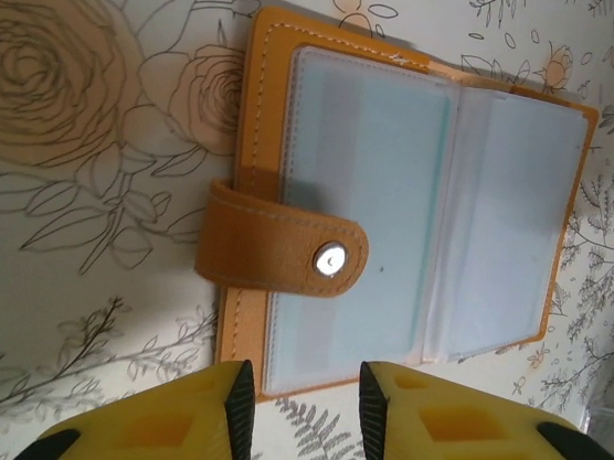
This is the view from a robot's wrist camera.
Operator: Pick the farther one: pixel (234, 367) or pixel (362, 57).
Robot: Pixel (362, 57)
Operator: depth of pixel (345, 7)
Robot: Approx. 11.6cm
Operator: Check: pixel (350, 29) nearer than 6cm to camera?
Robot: Nope
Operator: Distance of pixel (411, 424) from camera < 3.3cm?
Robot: Nope
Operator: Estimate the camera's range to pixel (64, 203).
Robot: Approx. 9.0cm
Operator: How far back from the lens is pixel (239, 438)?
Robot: Approx. 8.4cm
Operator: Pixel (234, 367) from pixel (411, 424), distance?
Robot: Approx. 3.6cm
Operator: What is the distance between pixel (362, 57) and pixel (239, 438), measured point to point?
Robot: Approx. 9.7cm
